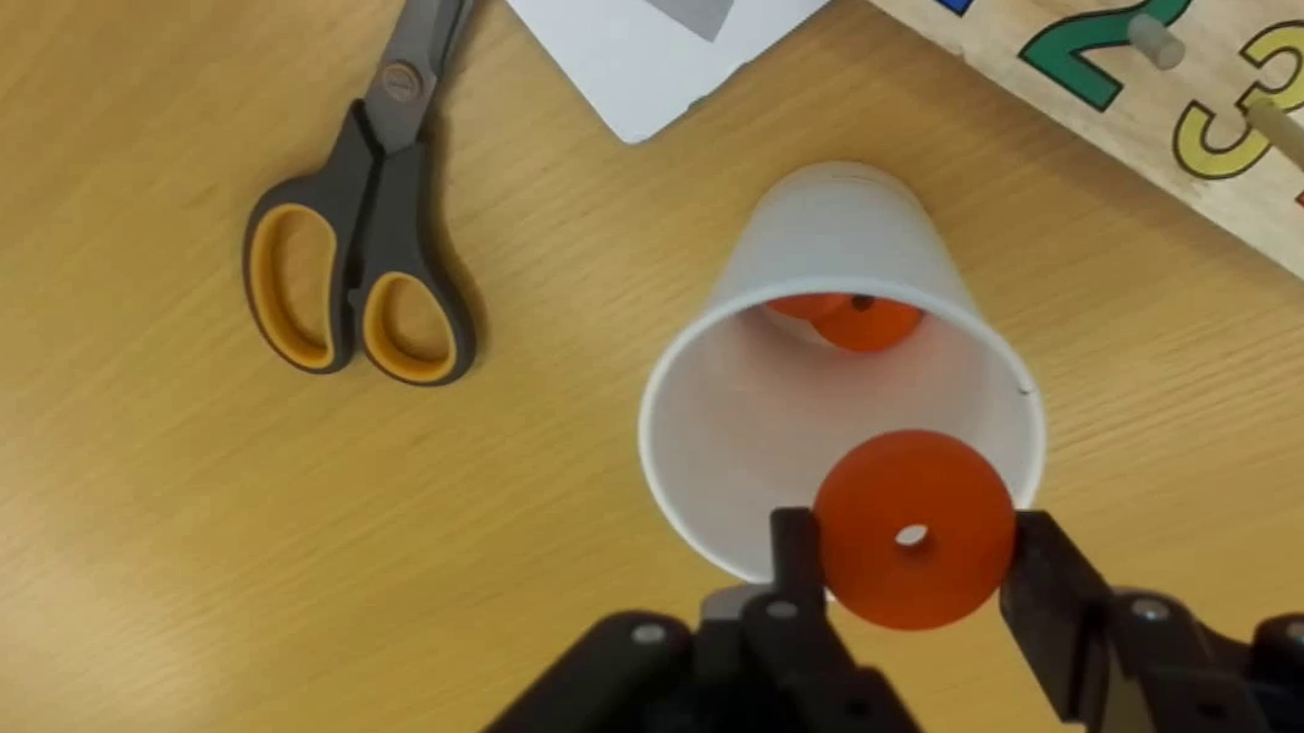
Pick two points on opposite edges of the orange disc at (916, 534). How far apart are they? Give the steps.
True size ≈ 3.6 cm
Endpoints: (902, 432), (930, 626)
Apparent size = √((930 - 902)² + (626 - 432)²) = 196 px
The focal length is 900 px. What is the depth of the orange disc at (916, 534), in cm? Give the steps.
Depth = focal length · true size / apparent size = 900 · 3.6 / 196 = 16.5 cm
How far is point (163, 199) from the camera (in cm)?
29.3
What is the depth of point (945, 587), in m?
0.162
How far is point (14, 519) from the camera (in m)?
0.394
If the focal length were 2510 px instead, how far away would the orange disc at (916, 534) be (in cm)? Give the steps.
Depth = focal length · true size / apparent size = 2510 · 3.6 / 196 = 46.1 cm
